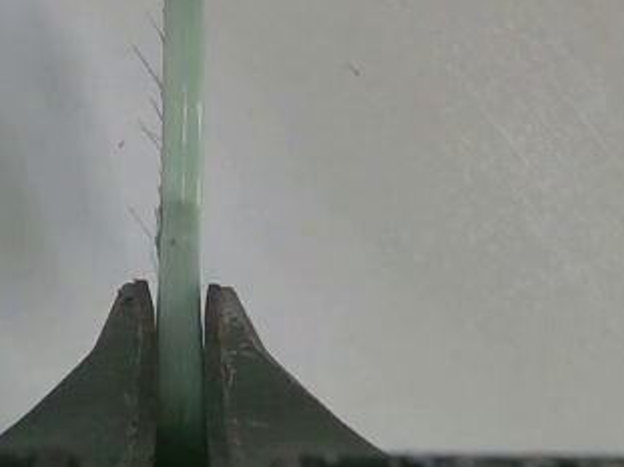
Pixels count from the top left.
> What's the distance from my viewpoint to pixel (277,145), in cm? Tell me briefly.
That's 38.0 centimetres.
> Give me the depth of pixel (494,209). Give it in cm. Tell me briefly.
The camera is 39.8 centimetres from pixel (494,209).
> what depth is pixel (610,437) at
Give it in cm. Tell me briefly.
Estimated at 41.3 centimetres.
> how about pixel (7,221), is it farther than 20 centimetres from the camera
Yes
